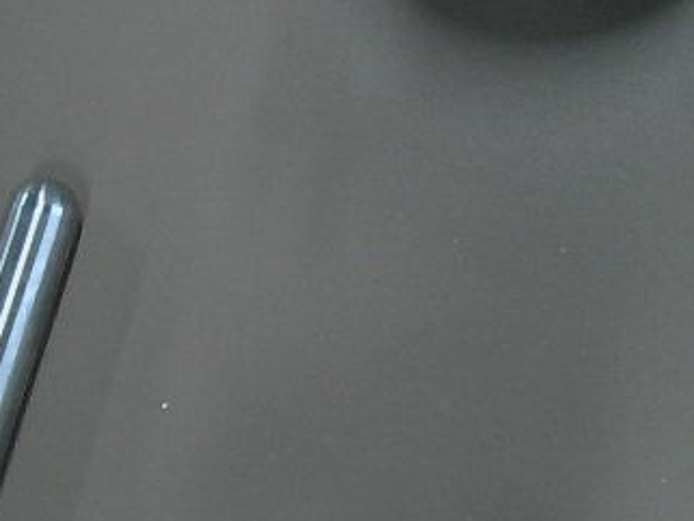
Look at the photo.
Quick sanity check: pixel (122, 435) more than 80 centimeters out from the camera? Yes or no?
No.
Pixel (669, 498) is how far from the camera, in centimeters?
Around 31.4 centimeters.
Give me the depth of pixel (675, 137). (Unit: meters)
It's about 0.318 meters away.
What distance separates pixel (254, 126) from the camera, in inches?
Close to 13.3 inches.
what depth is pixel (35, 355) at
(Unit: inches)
That's 13.3 inches.
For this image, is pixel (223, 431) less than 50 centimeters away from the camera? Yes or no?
Yes.
